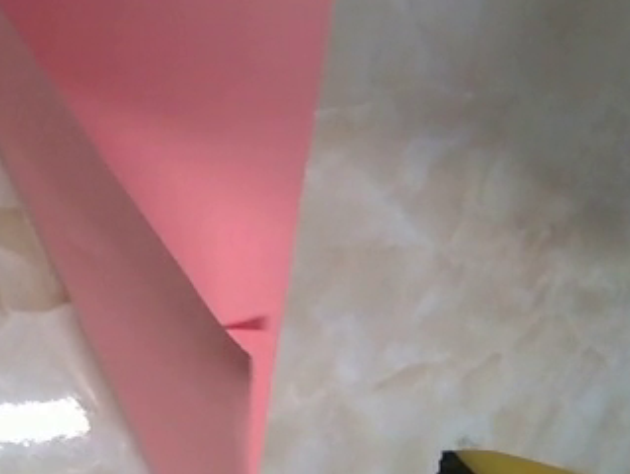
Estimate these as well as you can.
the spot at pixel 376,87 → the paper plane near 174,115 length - 57 millimetres
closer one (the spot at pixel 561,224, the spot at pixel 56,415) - the spot at pixel 56,415
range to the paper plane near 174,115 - 148 millimetres
